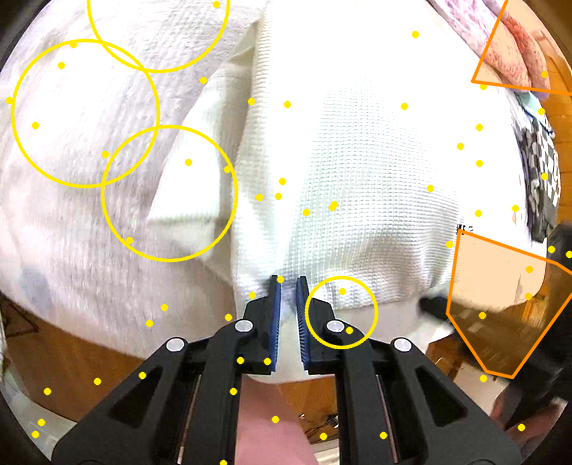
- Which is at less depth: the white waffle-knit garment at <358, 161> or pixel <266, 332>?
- Pixel <266, 332> is closer.
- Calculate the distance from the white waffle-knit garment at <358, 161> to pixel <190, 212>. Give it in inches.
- I get 3.9 in.
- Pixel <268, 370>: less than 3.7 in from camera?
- Yes
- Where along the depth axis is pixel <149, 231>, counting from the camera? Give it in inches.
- Looks like 4.2 in.
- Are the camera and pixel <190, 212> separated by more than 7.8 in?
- No
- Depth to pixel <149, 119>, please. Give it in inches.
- The camera is 4.0 in from pixel <149, 119>.
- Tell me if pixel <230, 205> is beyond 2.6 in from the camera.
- Yes
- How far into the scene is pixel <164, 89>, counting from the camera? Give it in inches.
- About 4.1 in from the camera.
